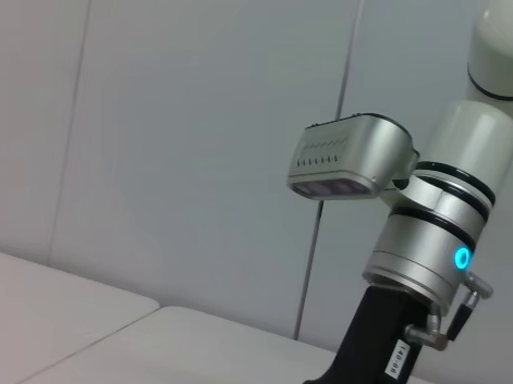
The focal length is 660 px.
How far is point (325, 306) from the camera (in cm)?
84.1
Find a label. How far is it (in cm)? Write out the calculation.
Position in the image: (400, 355)
Edge pixels: (390, 376), (405, 343)
Size in pixels = √((405 - 390)² + (376 - 343)²) = 36 px
Actual size ≈ 2.3 cm
Depth = focal length · actual size / size in pixels = 660 · 2.3 / 36 = 42.2 cm
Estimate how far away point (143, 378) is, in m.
0.67
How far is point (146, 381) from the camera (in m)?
0.66
